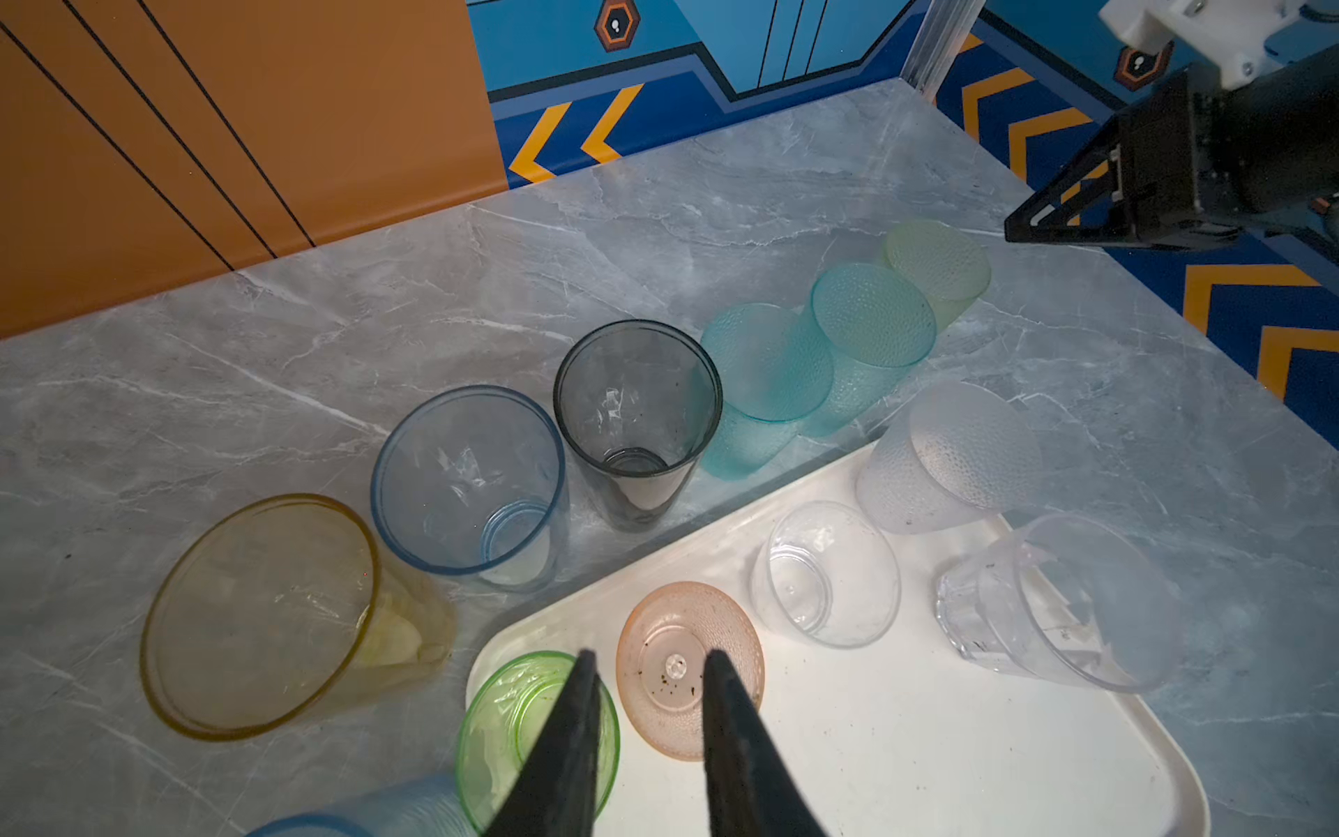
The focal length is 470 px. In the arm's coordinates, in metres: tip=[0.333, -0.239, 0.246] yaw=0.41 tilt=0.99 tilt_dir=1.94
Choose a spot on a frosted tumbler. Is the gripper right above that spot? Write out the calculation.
Frosted tumbler: at (950, 469)
Where the gripper would land: (629, 694)
Offset right in the image ≈ 0.179 m
Offset up in the image ≈ 0.101 m
Image right, in the arm's axes = (cos(yaw), sin(yaw)) = (cos(0.41), sin(0.41)) = (0.917, 0.399)
Image up, in the arm's axes = (-sin(yaw), cos(yaw)) = (-0.399, 0.917)
Move = offset right × image right + offset up × image up = 0.179 × (0.917, 0.399) + 0.101 × (-0.399, 0.917) = (0.124, 0.164) m
New position = tip + move = (0.333, -0.239) + (0.124, 0.164) = (0.457, -0.075) m
Length of the move = √(0.124² + 0.164²) = 0.206 m
Lined up (within 0.02 m)? 0.206 ≥ 0.02, so no
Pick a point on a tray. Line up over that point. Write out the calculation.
Tray: at (918, 742)
Where the gripper would land: (629, 694)
Offset right in the image ≈ 0.181 m
Offset up in the image ≈ -0.026 m
Image right, in the arm's axes = (cos(yaw), sin(yaw)) = (cos(0.41), sin(0.41)) = (0.917, 0.399)
Image up, in the arm's axes = (-sin(yaw), cos(yaw)) = (-0.399, 0.917)
Move = offset right × image right + offset up × image up = 0.181 × (0.917, 0.399) + (-0.026) × (-0.399, 0.917) = (0.176, 0.048) m
New position = tip + move = (0.333, -0.239) + (0.176, 0.048) = (0.509, -0.191) m
Length of the move = √(0.176² + 0.048²) = 0.182 m
Already lined up (within 0.02 m)? 0.182 ≥ 0.02, so no
